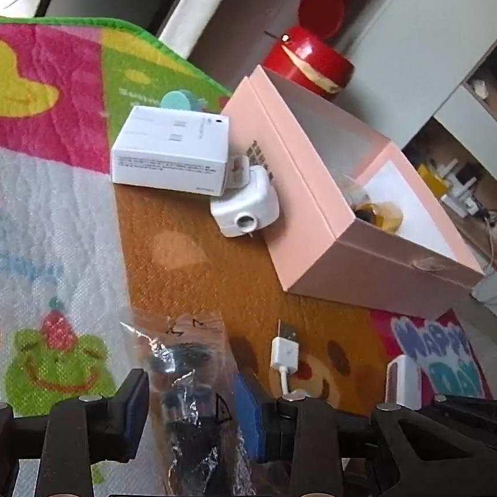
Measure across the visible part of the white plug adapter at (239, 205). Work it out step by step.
Real size ≈ 4.1 cm
Edge pixels: (215, 219), (274, 187)
Apparent size = sqrt((274 - 215)^2 + (219 - 187)^2) = 67 px
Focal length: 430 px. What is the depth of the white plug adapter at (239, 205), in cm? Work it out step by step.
Depth = focal length * real size / apparent size = 430 * 4.1 / 67 = 26.3 cm
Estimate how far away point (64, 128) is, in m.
0.267
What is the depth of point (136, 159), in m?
0.242
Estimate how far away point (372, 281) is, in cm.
28.0
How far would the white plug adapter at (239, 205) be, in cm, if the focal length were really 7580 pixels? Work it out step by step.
Depth = focal length * real size / apparent size = 7580 * 4.1 / 67 = 463.9 cm
